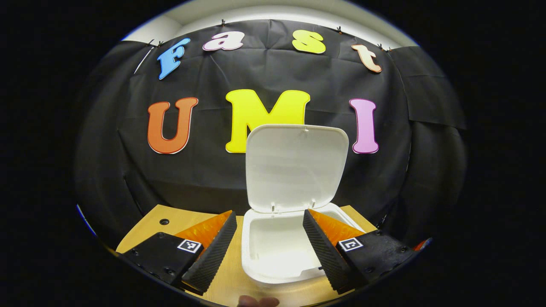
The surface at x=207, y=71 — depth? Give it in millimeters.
Around 442mm.

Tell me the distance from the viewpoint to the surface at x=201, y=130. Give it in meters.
Its depth is about 0.479m.

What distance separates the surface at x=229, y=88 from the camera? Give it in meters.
Depth: 0.470m.

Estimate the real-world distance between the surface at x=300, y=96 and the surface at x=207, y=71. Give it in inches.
They're about 17.1in apart.

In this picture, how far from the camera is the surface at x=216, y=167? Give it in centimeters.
Estimated at 50.8cm.

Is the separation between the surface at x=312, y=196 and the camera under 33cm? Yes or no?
yes

